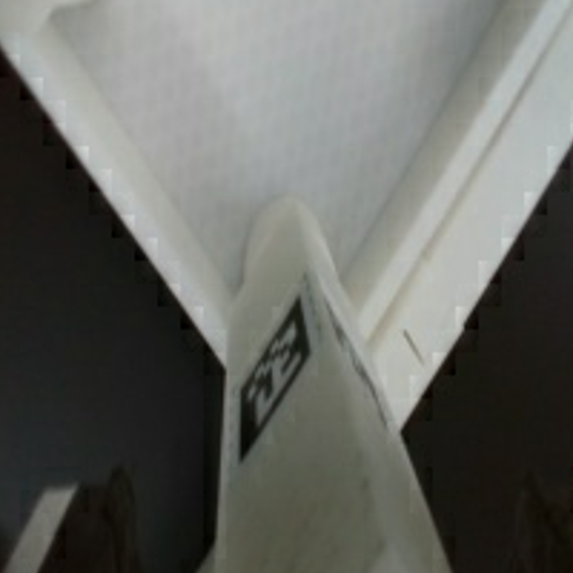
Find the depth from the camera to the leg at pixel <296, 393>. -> 0.090 m
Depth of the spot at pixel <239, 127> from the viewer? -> 0.171 m
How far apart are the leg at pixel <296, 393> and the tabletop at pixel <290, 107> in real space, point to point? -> 0.095 m
